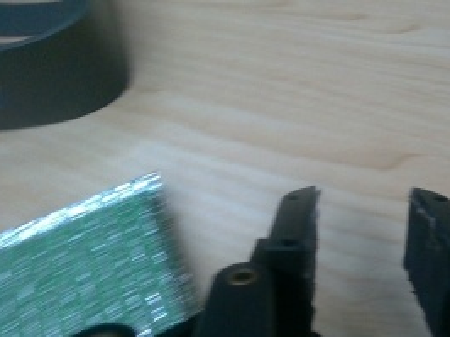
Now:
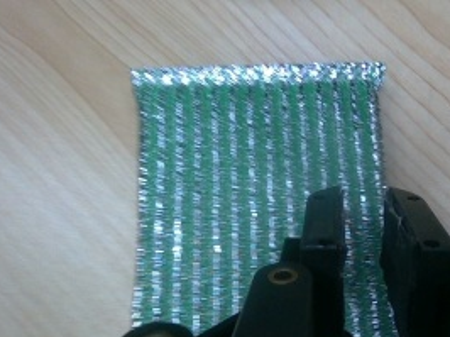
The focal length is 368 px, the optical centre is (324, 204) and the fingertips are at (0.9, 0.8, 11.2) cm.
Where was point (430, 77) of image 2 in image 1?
[217, 166]
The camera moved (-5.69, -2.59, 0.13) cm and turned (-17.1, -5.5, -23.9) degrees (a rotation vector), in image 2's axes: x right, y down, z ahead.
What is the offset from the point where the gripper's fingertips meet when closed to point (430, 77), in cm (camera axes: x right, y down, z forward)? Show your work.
Same point in image 1: (217, 166)
Lens distortion: small
With the camera's turn undone = (217, 166) rotated by (17.1, 5.5, 23.9) degrees = (295, 16)
Shift in x = 295 - 430 = -135 px
Pixels from centre = 295 - 324 = -29 px
Depth = (focal length * move right - pixels from centre * move ahead) / shift = (368 * (-5.69) - (-29) * 0.13) / (-135) = (-2093.92 - (-3.77)) / (-135) = -2090.15 / (-135) = 15.5 cm
Right of the camera = (x - centre x) * depth / focal length = (430 - 324) * 15.5 / 368 = 4.5 cm
Down from the camera = (y - centre y) * depth / focal length = (77 - 204) * 15.5 / 368 = -5.3 cm
Offset = (right, down, depth) - fingertips = (4.5, -5.3, 15.5) - (0.9, 0.8, 11.2) = (3.6, -6.1, 4.3) cm
Is that point where the fingertips would close? no
